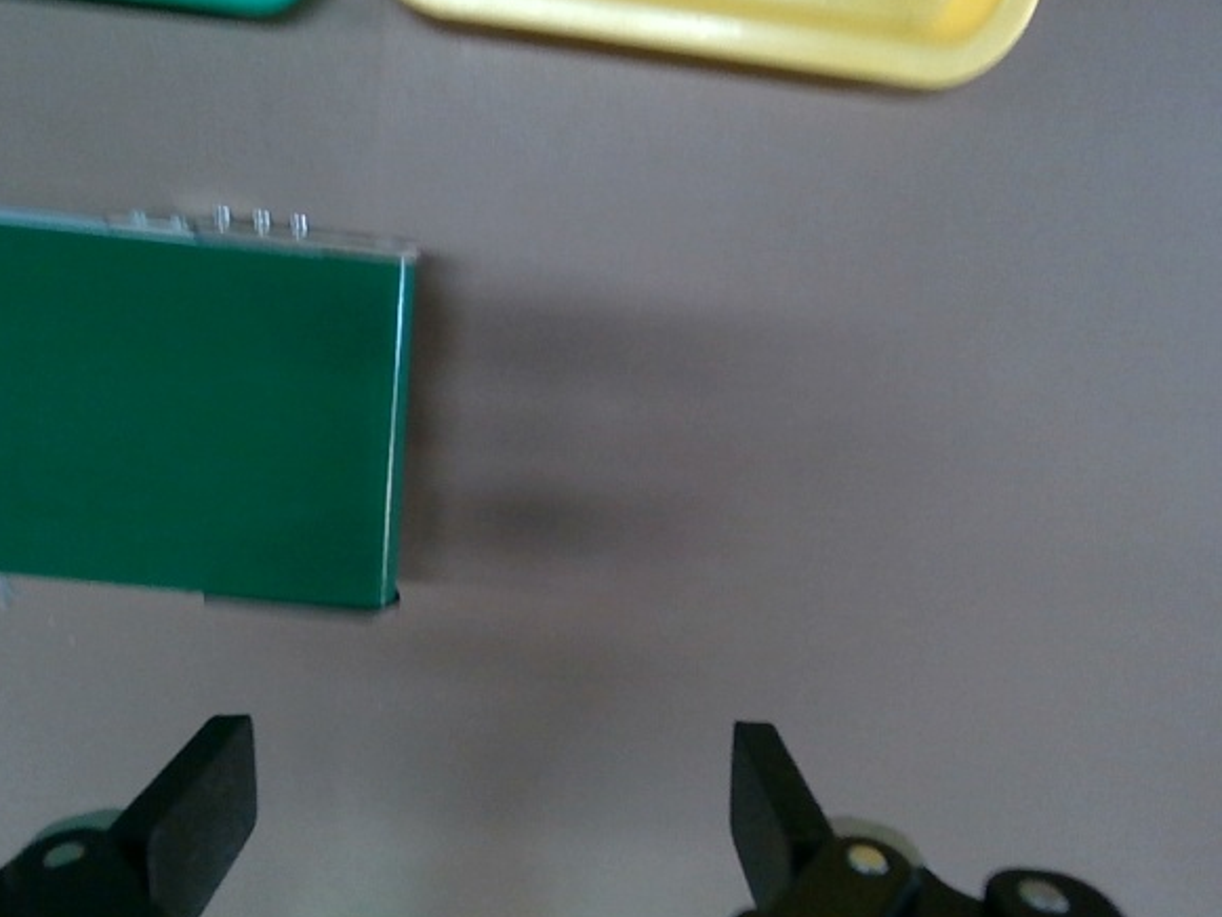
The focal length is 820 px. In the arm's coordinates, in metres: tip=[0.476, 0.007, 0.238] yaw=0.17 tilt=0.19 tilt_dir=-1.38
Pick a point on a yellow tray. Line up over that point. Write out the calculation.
Yellow tray: pixel (915, 11)
Where the gripper would land: (523, 418)
Error right in the image ≈ 0.168 m
Error up in the image ≈ 0.176 m
Image right, in the arm's axes = (cos(yaw), sin(yaw)) = (cos(0.17), sin(0.17)) = (0.986, 0.169)
Image up, in the arm's axes = (-sin(yaw), cos(yaw)) = (-0.169, 0.986)
Move = error right × image right + error up × image up = 0.168 × (0.986, 0.169) + 0.176 × (-0.169, 0.986) = (0.136, 0.202) m
New position = tip + move = (0.476, 0.007) + (0.136, 0.202) = (0.612, 0.209) m
Length of the move = √(0.136² + 0.202²) = 0.244 m
Lined up before moving (within 0.02 m)? 0.244 ≥ 0.02, so no
